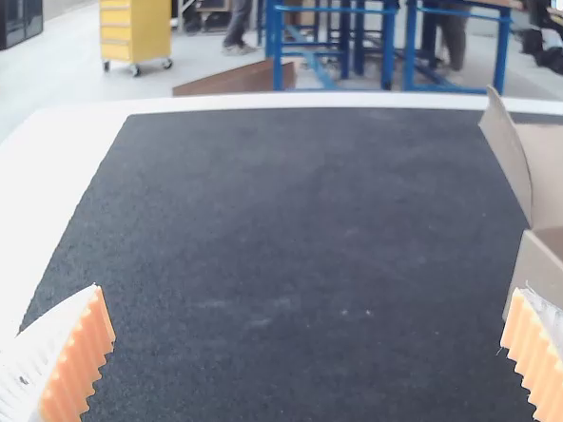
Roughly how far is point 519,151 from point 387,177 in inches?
12.91

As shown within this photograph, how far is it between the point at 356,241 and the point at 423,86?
2.959 meters

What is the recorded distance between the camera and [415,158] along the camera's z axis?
29.09 inches

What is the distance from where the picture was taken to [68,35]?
6.904 meters

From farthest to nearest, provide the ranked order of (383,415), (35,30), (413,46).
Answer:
(35,30) → (413,46) → (383,415)

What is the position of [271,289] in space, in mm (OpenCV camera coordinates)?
(-9, 69, 457)

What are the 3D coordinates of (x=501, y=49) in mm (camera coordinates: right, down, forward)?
(1433, -1070, 3048)

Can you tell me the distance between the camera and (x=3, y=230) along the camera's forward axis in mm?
549

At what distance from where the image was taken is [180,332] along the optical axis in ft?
1.325

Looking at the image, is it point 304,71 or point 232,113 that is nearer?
point 232,113

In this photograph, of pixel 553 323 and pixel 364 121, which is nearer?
pixel 553 323

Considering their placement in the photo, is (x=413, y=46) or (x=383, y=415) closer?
(x=383, y=415)

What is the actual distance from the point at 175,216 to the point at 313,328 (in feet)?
0.786

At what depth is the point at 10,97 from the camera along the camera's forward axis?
13.420 ft

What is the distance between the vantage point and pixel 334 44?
175.58 inches

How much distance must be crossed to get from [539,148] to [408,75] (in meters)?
2.810

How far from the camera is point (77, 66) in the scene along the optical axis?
5.060m

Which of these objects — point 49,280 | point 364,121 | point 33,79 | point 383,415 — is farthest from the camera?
point 33,79

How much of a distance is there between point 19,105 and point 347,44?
2873mm

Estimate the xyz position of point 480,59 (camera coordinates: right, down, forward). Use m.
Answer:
(2.190, -1.697, 5.262)

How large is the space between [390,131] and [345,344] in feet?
1.714

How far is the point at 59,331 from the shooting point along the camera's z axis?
108mm

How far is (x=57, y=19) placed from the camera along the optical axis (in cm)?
731.9
